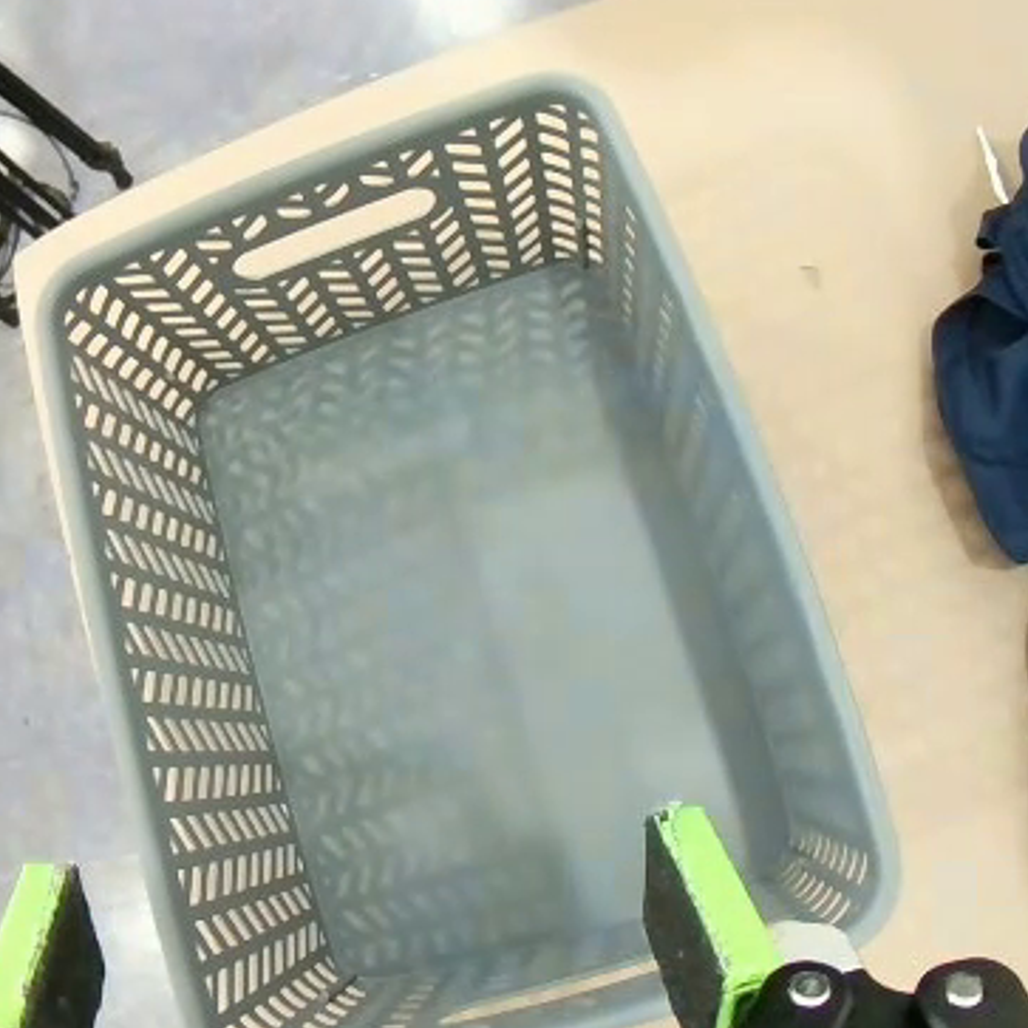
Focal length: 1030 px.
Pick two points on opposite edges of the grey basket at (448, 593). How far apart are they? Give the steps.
True size: about 21.9 cm
Edge pixels: (118, 713), (770, 485)
Size in the image = sqrt((770 - 118)^2 + (713 - 485)^2) = 691 px
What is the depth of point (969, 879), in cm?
36.0
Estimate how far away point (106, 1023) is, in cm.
134.2
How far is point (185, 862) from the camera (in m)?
0.330
